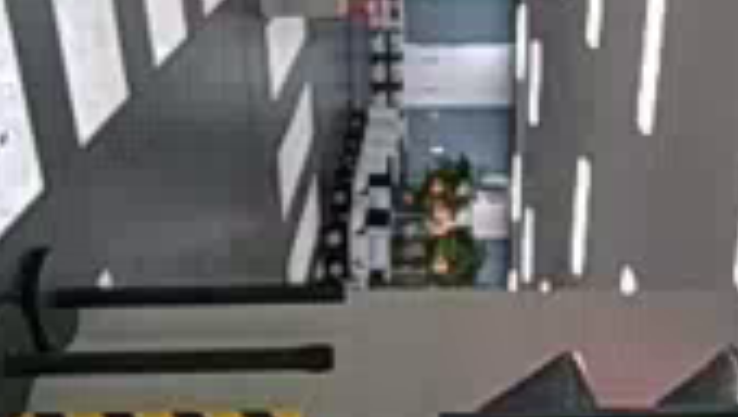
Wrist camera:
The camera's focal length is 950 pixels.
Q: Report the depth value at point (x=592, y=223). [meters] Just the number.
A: 8.31
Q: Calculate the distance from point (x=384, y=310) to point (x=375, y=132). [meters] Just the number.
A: 9.55
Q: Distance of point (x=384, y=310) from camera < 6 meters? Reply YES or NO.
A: YES
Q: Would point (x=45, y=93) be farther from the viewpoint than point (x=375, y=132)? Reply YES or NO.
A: NO
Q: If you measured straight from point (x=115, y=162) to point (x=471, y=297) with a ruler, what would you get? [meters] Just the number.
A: 1.39
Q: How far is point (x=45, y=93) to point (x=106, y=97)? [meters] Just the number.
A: 0.51
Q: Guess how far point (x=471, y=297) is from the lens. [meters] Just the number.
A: 3.18
